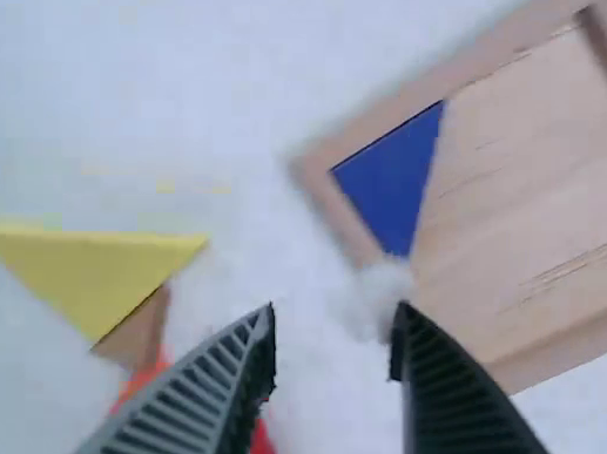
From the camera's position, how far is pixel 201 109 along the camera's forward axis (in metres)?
0.201

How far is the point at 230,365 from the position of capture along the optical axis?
0.346ft

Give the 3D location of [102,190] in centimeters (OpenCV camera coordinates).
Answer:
(-8.1, -1.5, 21.5)

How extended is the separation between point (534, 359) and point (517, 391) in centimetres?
1.4

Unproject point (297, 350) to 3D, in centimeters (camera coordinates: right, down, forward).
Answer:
(-0.2, 5.2, 22.2)

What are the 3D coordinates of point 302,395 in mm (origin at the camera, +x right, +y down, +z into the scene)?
(0, 73, 227)

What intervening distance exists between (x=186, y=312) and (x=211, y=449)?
5.69 inches

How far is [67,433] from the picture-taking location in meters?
0.248

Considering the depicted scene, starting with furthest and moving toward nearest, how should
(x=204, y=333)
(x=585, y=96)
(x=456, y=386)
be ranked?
1. (x=204, y=333)
2. (x=585, y=96)
3. (x=456, y=386)

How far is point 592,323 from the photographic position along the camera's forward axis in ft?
0.650

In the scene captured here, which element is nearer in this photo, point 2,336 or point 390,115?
point 390,115

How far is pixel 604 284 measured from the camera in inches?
7.71

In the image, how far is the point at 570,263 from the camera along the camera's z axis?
0.196 metres

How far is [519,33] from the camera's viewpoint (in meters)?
0.175

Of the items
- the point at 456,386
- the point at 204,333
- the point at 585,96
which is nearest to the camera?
the point at 456,386

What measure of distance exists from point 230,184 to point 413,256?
0.250 feet

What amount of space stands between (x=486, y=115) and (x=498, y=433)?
127 mm

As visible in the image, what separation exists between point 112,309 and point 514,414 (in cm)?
17.5

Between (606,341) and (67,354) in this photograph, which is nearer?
(606,341)

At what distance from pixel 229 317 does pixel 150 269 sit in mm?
38

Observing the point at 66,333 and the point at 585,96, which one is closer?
the point at 585,96

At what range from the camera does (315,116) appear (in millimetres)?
196

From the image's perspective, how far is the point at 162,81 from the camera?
0.200m
